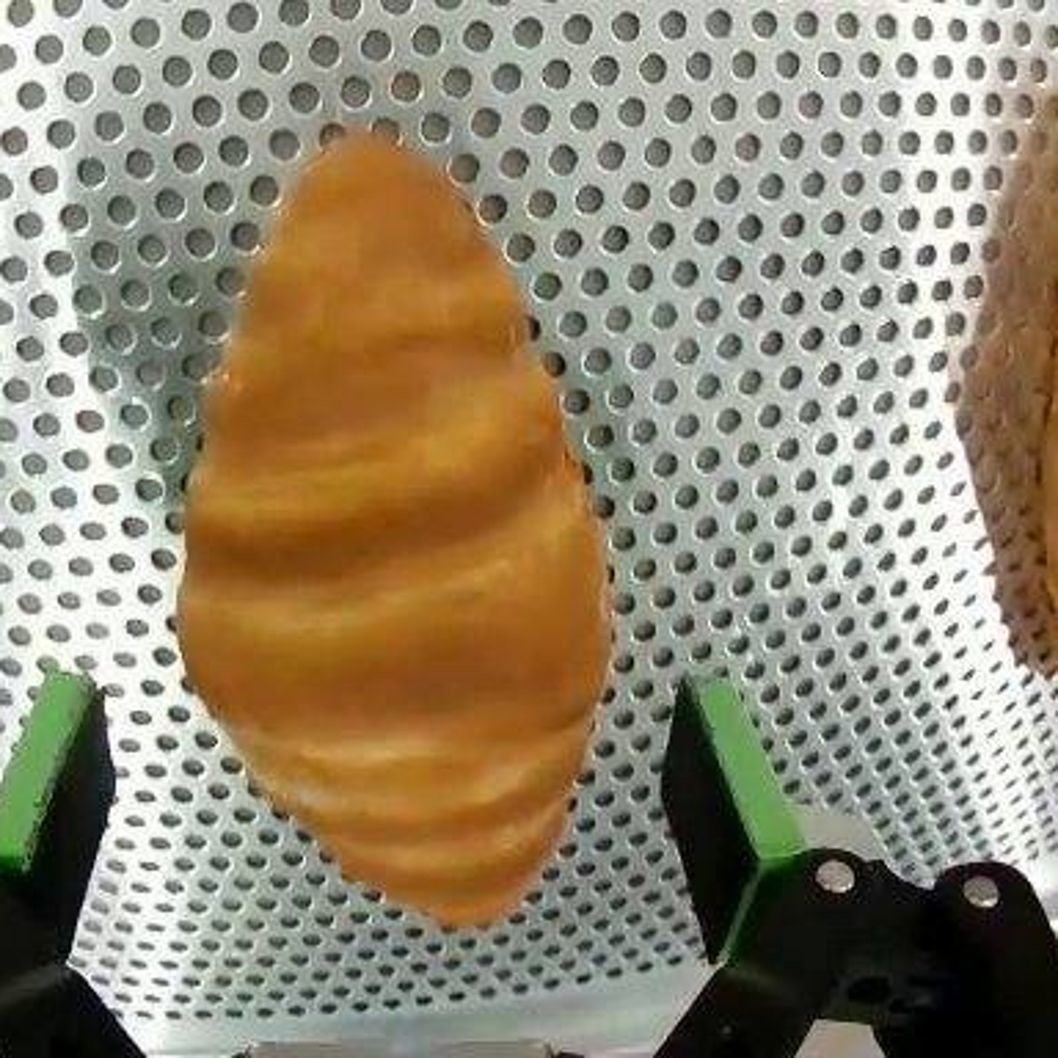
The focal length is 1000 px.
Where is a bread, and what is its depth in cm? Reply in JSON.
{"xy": [395, 629], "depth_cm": 13.4}
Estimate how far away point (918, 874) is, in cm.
22.1
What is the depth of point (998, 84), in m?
0.16
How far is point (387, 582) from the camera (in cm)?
13.4
